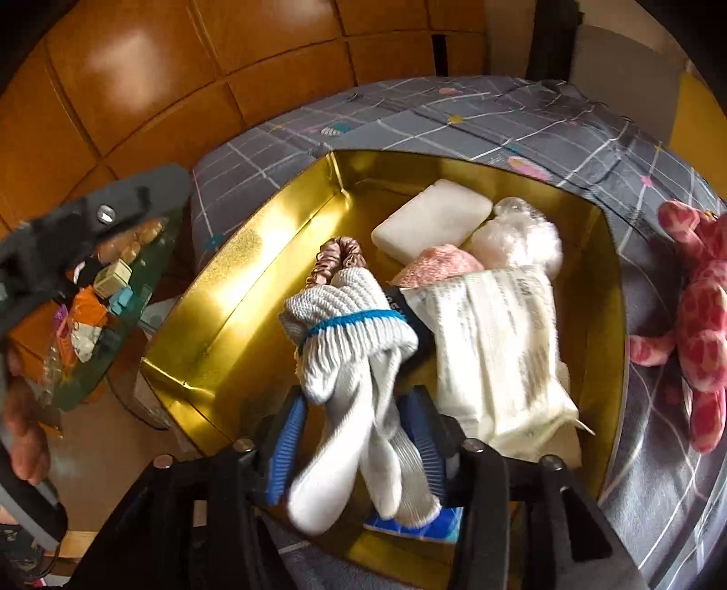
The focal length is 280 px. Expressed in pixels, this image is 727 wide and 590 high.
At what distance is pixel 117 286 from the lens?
11.29 inches

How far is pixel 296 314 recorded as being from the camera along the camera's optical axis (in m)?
0.120

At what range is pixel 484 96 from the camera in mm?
425

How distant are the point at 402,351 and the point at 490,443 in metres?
0.055

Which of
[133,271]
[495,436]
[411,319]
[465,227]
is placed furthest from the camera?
[133,271]

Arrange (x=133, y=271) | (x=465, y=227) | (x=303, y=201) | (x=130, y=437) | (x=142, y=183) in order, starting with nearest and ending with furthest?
(x=142, y=183) < (x=465, y=227) < (x=303, y=201) < (x=133, y=271) < (x=130, y=437)

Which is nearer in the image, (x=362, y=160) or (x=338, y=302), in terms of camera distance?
(x=338, y=302)

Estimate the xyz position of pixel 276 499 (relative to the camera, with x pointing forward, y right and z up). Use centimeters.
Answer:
(6.8, -2.4, -5.4)

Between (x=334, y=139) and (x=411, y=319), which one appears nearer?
(x=411, y=319)

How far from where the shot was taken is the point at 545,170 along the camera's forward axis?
0.838 ft

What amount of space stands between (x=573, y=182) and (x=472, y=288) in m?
0.282

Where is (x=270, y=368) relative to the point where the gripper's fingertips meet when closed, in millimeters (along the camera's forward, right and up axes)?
(65, -64, -1)

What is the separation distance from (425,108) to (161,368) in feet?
1.792

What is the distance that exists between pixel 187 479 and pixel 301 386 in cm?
5.8

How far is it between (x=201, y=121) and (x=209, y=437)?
2.511 feet

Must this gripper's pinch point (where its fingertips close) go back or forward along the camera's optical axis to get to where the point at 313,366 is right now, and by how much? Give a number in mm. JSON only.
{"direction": "back", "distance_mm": 23}

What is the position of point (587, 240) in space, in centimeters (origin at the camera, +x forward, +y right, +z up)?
(17.3, 19.8, 6.6)

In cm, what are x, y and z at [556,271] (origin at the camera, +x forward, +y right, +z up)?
(16.4, 14.6, 3.3)

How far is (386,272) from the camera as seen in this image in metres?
0.216

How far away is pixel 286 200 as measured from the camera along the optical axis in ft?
0.776

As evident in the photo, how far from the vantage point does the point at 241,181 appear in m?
0.364

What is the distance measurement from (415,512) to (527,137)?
0.478 metres

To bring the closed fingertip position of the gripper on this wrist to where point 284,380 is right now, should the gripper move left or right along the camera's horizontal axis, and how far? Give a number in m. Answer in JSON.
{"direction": "left", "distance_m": 0.052}

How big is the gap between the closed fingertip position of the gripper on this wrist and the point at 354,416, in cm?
3.0

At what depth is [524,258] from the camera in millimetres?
148

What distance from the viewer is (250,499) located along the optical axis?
61 mm

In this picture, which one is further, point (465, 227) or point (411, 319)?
point (465, 227)
